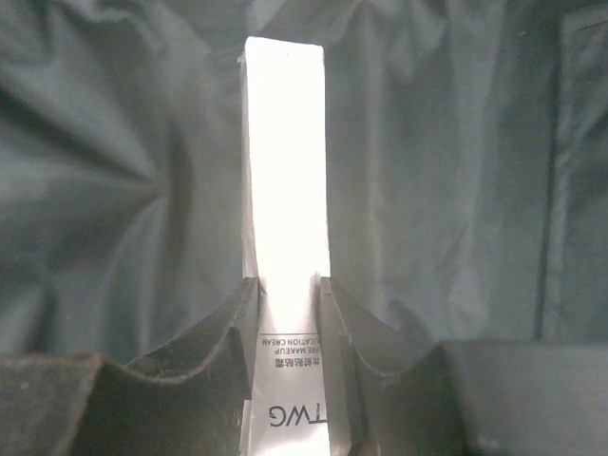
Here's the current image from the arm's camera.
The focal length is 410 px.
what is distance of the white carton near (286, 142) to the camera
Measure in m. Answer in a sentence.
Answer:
The white carton near (286, 142) sits 0.162 m from the camera.
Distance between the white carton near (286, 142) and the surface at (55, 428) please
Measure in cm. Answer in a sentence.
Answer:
A straight line from the white carton near (286, 142) to the surface at (55, 428) would be 14.1 cm long.
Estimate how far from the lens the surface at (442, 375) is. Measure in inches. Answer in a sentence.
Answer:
The depth of the surface at (442, 375) is 1.3 in.
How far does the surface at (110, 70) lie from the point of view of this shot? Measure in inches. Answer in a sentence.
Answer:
Relative to the camera, the surface at (110, 70) sits at a depth of 7.5 in.
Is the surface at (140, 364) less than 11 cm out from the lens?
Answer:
Yes
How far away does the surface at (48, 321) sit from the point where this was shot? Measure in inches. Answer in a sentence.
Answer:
The surface at (48, 321) lies at roughly 7.9 in from the camera.
